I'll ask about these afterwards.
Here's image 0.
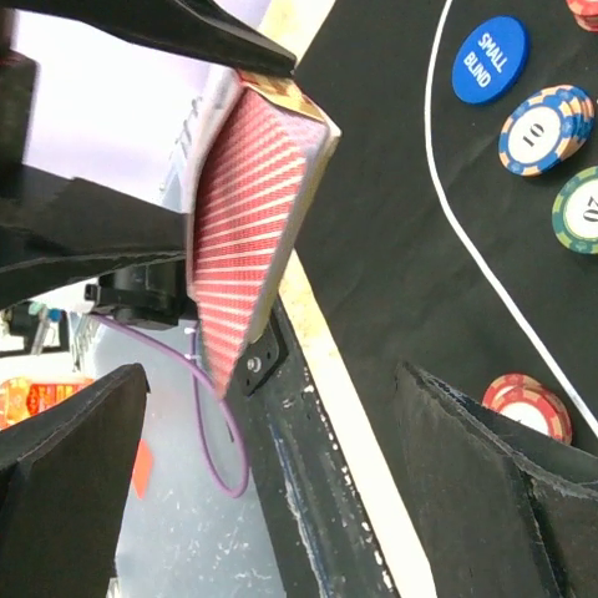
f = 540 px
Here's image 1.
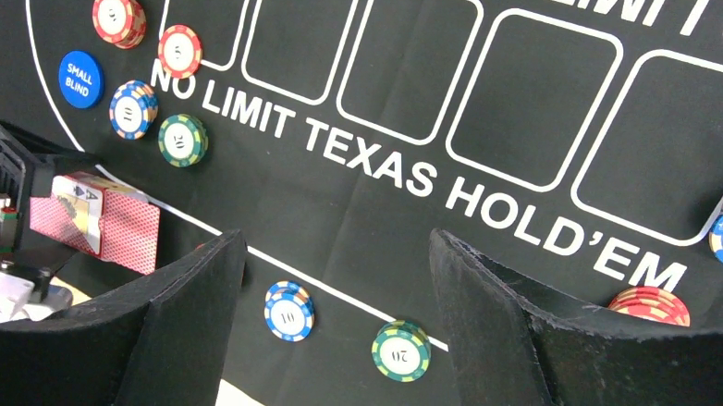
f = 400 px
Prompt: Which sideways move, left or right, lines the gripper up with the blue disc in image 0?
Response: right

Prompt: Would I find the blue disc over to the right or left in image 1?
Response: left

